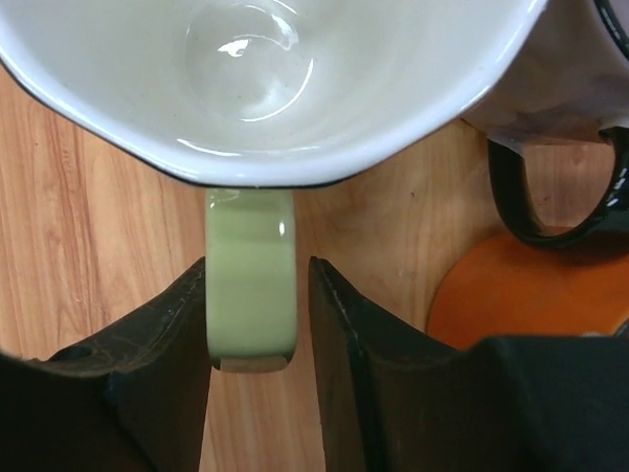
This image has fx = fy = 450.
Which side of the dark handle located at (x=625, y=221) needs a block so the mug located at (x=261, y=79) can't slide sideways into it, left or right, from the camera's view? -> left
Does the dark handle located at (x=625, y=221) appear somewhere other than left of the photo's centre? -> yes
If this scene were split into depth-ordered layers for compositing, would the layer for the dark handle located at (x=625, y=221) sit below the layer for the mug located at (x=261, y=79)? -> no
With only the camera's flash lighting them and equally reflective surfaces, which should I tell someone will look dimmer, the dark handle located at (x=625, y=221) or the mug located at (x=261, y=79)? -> the mug
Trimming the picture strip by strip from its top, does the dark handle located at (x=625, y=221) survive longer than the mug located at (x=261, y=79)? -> yes
